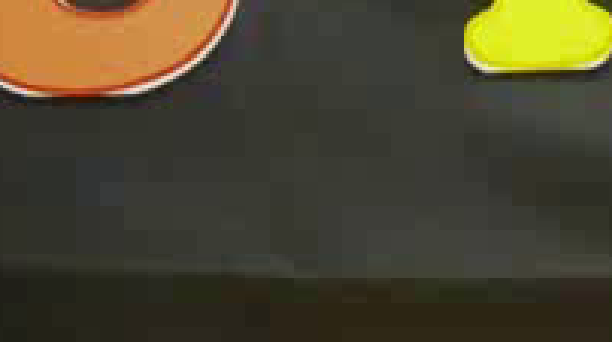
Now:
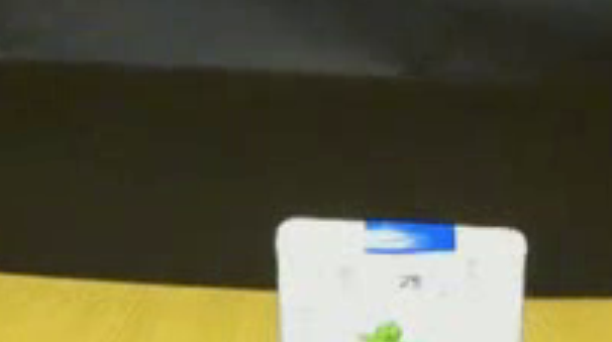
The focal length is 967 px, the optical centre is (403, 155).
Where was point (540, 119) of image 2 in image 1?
out of view
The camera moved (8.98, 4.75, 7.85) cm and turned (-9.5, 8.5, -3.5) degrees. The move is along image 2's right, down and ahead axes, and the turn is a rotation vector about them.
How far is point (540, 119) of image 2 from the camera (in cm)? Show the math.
In image 1: out of view, so can't triangulate
Depth ≈ 66.1 cm
